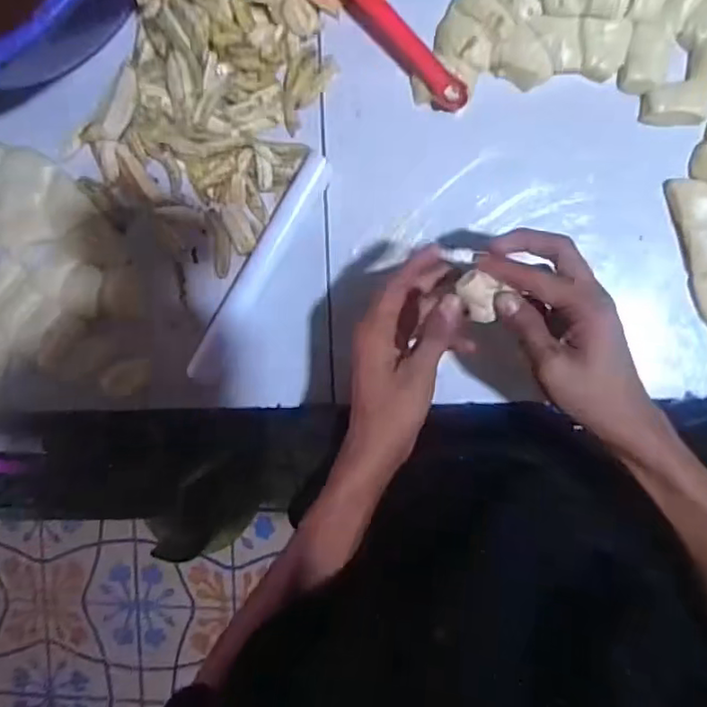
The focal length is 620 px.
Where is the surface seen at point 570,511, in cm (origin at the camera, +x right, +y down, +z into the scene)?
(16.2, 11.7, 47.1)

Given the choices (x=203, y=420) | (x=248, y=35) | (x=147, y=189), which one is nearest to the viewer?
(x=248, y=35)

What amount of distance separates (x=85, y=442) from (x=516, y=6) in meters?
0.654

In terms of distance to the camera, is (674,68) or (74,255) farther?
(74,255)

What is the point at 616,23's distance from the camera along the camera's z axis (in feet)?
1.574

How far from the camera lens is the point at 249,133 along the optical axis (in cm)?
51.5

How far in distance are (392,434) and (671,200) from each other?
0.302 metres

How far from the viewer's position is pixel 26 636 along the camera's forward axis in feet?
5.540

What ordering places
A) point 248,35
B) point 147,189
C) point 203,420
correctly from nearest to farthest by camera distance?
point 248,35 → point 147,189 → point 203,420

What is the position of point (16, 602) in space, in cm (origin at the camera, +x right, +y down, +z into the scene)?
(-90.0, 66.2, 165.5)

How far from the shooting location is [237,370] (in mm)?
539

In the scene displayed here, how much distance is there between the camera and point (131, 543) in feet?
5.154

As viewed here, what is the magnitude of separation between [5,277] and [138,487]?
37.1 centimetres

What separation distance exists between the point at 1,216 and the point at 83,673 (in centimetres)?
154.1

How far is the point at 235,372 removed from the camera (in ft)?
1.770

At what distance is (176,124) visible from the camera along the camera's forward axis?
49.9 centimetres

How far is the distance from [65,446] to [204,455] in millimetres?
209

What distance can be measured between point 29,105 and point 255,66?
0.699ft

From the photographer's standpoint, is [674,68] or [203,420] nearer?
[674,68]

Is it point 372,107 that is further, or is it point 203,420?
point 203,420

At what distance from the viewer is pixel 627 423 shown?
0.379 meters

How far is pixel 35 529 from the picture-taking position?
1.610 m

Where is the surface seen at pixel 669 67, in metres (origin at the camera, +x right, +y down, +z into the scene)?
(0.246, -0.223, 0.484)
